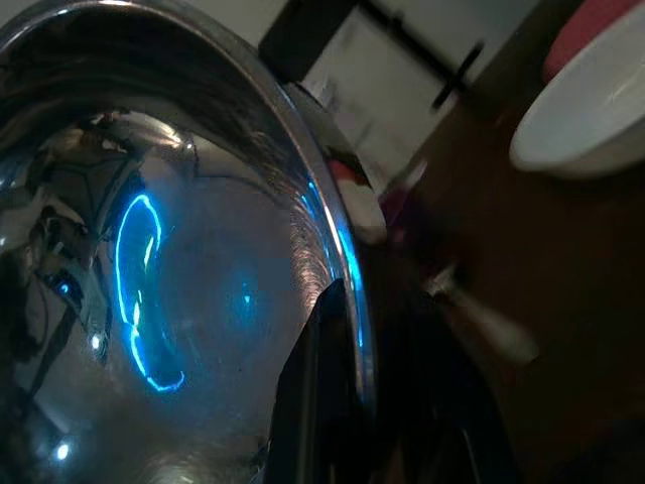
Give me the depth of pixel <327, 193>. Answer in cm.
6.9 centimetres
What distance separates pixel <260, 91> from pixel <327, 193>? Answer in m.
0.023 metres
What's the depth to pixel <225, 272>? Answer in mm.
130 millimetres
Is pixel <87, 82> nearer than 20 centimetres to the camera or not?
Yep
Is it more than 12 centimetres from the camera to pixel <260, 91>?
Nope
